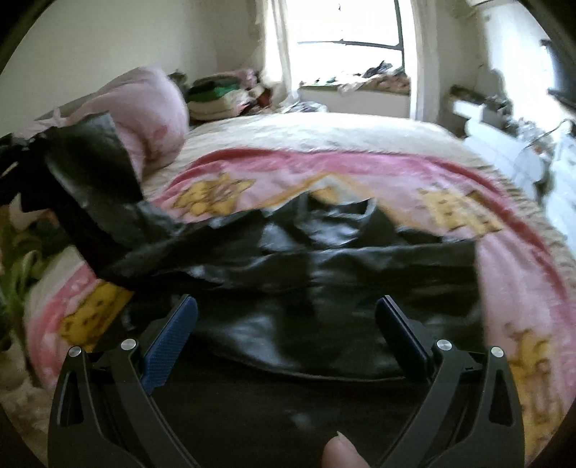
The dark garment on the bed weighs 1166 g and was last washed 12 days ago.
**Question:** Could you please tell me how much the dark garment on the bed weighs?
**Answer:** 1166 g

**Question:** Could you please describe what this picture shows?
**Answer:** A gripper with two dark fingers is held over a bed where a dark garment lies spread out, with more bedding and a window in the background.

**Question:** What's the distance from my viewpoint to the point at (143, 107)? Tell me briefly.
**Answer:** Maybe 54.2 cm.

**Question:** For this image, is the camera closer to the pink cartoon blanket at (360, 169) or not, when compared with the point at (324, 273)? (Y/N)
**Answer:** N

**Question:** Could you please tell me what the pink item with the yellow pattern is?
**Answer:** It is a patterned bed cover or blanket.

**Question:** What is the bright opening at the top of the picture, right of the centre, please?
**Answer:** It is a window.

